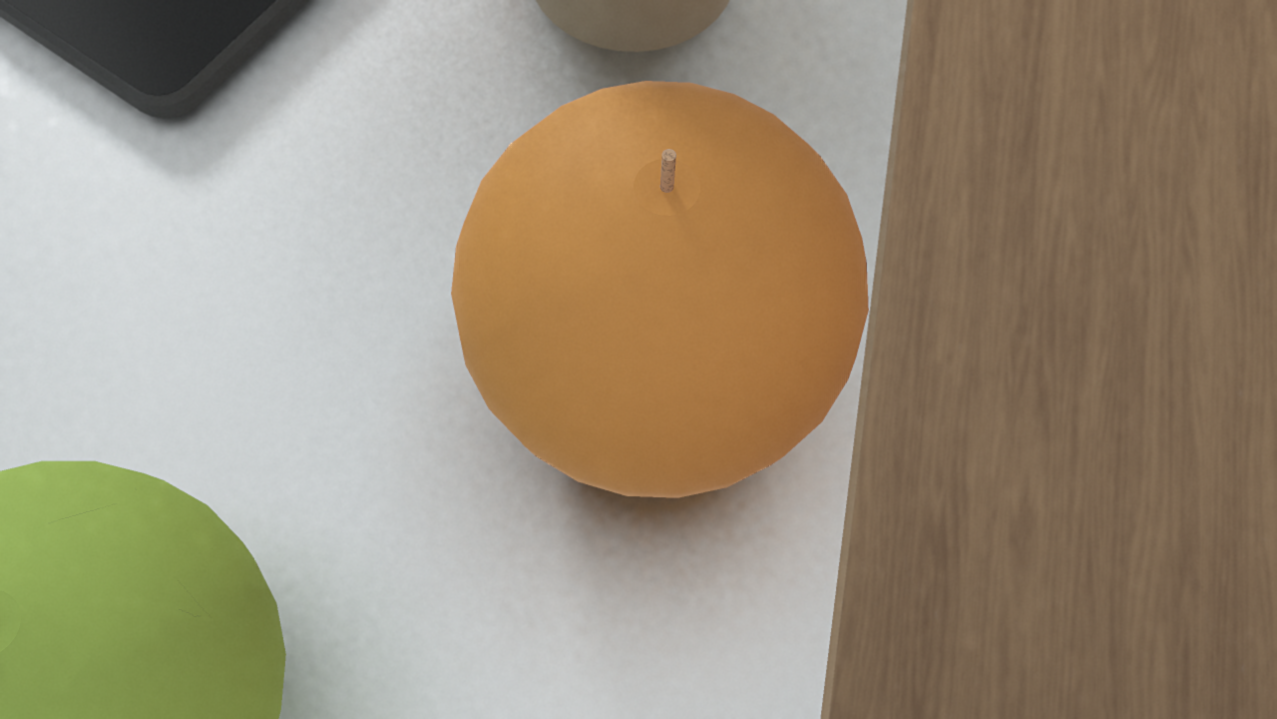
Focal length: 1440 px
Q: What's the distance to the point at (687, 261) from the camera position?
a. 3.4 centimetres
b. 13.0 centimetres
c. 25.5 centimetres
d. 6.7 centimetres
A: c
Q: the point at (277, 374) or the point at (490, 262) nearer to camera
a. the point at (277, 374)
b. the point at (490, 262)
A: b
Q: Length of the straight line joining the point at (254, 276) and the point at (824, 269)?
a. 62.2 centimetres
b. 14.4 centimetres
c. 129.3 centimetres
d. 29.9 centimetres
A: b
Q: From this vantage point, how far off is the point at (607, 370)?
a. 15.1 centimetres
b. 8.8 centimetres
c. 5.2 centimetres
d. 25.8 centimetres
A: d
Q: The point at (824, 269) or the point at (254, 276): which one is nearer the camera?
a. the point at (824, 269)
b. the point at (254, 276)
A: a
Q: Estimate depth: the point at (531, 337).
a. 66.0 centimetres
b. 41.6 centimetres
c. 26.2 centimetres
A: c
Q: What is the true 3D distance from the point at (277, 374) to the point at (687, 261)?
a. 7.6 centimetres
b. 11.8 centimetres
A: b
